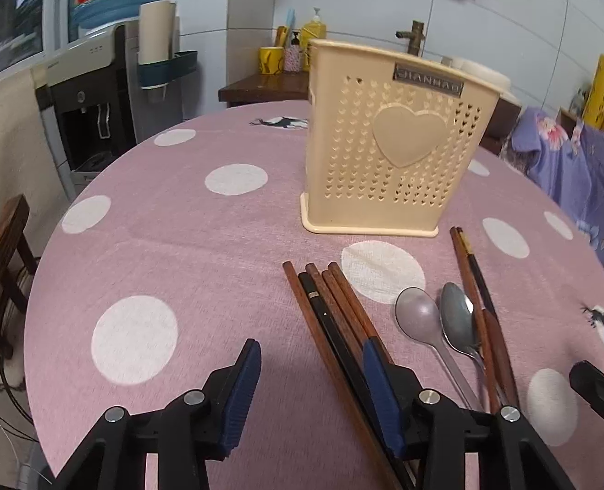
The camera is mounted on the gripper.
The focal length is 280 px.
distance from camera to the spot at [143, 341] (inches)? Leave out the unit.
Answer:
6
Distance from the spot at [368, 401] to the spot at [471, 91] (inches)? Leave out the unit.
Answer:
8
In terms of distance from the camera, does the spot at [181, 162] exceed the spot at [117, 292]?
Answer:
yep
